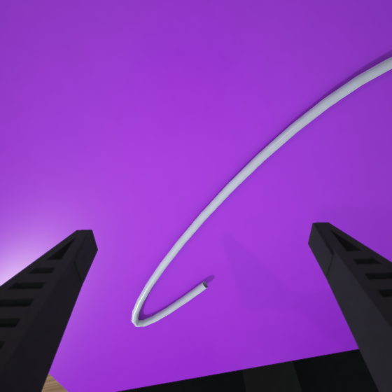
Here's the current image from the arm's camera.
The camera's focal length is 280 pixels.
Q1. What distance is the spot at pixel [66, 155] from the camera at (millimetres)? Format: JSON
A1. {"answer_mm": 186}

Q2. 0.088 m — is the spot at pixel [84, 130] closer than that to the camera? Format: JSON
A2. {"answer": false}

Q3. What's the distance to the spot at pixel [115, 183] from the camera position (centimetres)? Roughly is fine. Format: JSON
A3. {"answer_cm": 20}

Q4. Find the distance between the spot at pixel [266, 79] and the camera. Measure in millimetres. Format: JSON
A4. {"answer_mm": 164}

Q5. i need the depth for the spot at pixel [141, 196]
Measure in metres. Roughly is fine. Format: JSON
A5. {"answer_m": 0.20}

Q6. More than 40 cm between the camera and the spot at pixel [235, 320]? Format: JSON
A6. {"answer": false}

